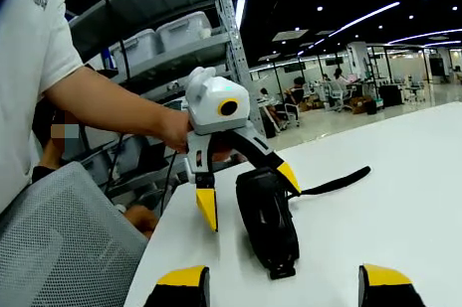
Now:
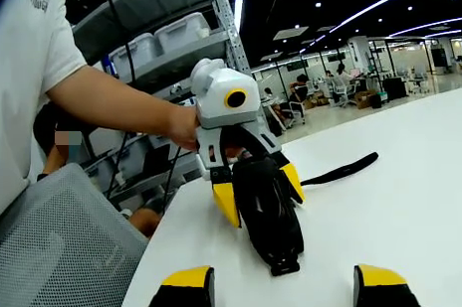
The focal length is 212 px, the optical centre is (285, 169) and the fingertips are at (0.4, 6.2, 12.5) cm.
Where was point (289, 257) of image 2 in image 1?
[287, 263]
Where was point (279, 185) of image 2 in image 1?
[279, 197]
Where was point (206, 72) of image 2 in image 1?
[200, 80]
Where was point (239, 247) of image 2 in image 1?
[238, 251]
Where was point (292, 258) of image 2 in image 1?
[289, 264]
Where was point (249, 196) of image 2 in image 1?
[252, 207]
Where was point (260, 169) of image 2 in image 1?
[264, 184]
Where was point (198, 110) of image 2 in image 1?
[191, 116]
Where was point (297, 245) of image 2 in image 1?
[293, 253]
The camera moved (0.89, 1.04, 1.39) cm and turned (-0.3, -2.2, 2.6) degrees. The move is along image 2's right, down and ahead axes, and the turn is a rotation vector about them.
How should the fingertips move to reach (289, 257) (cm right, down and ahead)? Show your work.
Match in image 1: (287, 263)
Lens distortion: small
Corrected for the turn = (287, 263) rotated by (0.3, 2.2, -2.6) degrees = (299, 261)
Parallax in x = 299 − 289 = 10 px
Pixels from centre = 299 − 285 = 14 px
Depth = (focal length × move right − pixels from centre × move ahead) / parallax = (212 × 0.89 − 14 × 1.39) / 10 = (188.68 − 19.46) / 10 = 169.22 / 10 = 16.9 cm
Right of the camera ≈ 0.4 cm
Down from the camera ≈ 7.6 cm
From the fingertips = (right, down, depth) − fingertips = (0.4, 7.6, 16.9) − (0.4, 6.2, 12.5) = (0.0, 1.4, 4.4) cm
Between the fingers? no
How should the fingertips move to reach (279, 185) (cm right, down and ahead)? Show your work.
Match in image 1: (279, 197)
Lens distortion: small
Corrected for the turn = (279, 197) rotated by (0.3, 2.2, -2.6) degrees = (288, 196)
Parallax in y = 196 − 185 = 11 px
Pixels from centre = 196 − 169 = 27 px
Depth = (focal length × move down − pixels from centre × move ahead) / parallax = (212 × 1.04 − 27 × 1.39) / 11 = (220.48 − 37.53) / 11 = 182.95 / 11 = 16.6 cm
Right of the camera = (x − centre x) × depth / focal length = (279 − 285) × 16.6 / 212 = -0.5 cm
Down from the camera = (y − centre y) × depth / focal length = (185 − 169) × 16.6 / 212 = 1.3 cm
From the fingertips = (right, down, depth) − fingertips = (-0.5, 1.3, 16.6) − (0.4, 6.2, 12.5) = (-0.9, -4.9, 4.1) cm
Between the fingers? no
